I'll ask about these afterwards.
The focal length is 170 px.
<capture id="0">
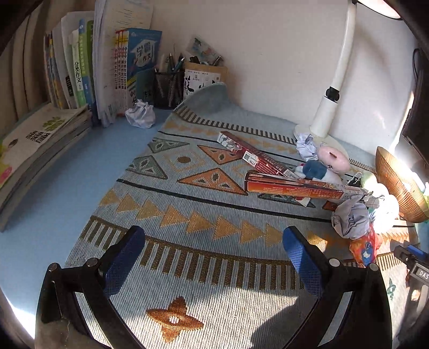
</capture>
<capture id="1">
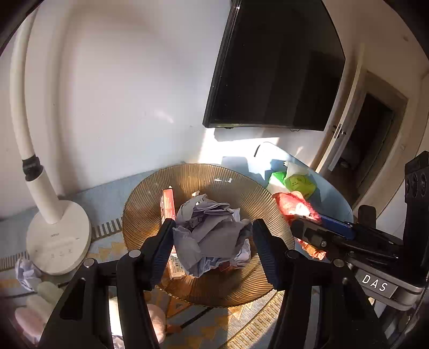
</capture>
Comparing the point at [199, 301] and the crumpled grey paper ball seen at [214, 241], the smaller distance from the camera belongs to the crumpled grey paper ball seen at [214, 241].
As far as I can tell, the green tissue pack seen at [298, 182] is 15.5 inches from the camera.
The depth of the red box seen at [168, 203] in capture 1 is 10.0 inches.
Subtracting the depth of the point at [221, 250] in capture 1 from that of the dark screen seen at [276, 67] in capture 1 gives 6.4 inches.
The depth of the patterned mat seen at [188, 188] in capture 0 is 7.5 inches.
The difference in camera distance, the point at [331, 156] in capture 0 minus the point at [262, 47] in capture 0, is -4.8 inches.
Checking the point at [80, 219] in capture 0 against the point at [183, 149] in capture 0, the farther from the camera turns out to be the point at [183, 149] in capture 0.
